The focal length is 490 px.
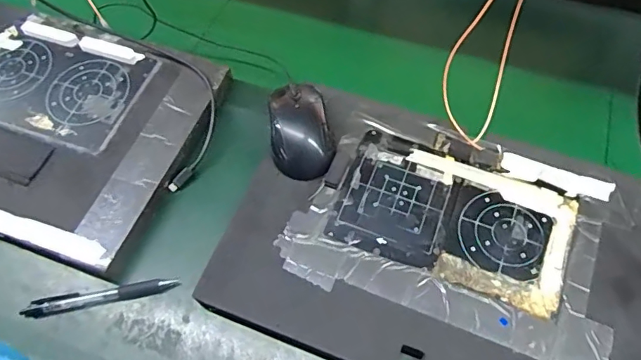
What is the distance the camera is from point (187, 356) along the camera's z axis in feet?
1.387

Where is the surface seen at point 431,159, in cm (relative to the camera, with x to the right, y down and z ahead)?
(11.0, -2.1, 48.5)

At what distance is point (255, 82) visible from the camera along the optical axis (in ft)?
1.918

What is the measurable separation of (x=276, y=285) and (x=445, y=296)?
0.146 meters

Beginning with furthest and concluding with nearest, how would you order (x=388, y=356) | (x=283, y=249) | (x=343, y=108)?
1. (x=343, y=108)
2. (x=283, y=249)
3. (x=388, y=356)

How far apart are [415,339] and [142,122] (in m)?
0.343

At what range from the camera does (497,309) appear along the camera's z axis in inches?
16.19

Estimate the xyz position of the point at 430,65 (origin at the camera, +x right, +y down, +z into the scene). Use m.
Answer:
(0.129, -0.134, 0.569)

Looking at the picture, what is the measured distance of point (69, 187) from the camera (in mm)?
474

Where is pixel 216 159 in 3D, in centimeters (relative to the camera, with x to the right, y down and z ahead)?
(-11.2, -2.2, 52.3)

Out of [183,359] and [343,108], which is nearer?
[183,359]

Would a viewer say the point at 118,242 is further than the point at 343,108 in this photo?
No

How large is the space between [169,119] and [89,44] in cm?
14.1

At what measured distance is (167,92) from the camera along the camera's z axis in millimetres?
527

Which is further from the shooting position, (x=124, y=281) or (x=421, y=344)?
(x=124, y=281)

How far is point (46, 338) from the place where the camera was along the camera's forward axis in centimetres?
43.2

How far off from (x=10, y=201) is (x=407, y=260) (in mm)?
380

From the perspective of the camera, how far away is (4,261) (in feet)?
1.520

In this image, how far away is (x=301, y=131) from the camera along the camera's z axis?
491 millimetres

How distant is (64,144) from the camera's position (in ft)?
1.626

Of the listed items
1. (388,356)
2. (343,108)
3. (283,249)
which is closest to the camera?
(388,356)

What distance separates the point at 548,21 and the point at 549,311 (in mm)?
458

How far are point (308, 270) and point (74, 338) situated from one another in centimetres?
21.6
